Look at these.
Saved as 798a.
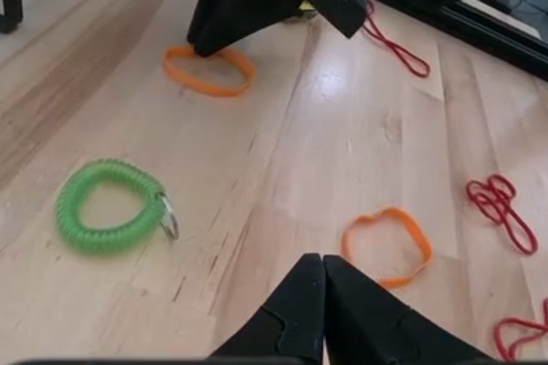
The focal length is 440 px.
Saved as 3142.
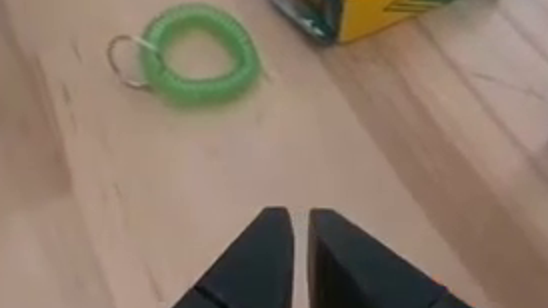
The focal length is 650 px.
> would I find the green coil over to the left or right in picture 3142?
left
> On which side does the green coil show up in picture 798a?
left
